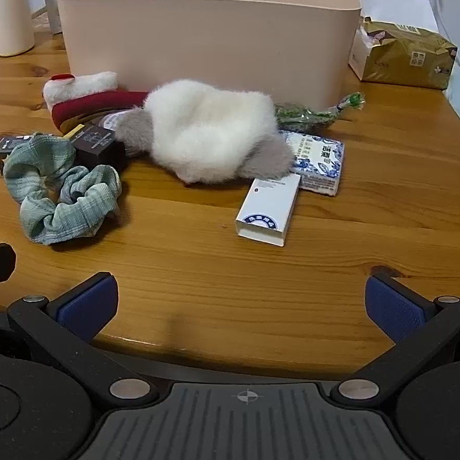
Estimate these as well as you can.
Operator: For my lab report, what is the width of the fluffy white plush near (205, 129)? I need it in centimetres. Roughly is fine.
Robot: Approx. 9 cm
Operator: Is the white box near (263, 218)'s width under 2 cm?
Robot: No
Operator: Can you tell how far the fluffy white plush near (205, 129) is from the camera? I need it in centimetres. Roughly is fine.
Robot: Approx. 27 cm
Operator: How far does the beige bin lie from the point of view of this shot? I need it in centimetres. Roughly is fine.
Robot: Approx. 30 cm
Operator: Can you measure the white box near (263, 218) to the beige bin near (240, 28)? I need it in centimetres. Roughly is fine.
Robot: Approx. 16 cm
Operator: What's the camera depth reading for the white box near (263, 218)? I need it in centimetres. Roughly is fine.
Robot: Approx. 25 cm
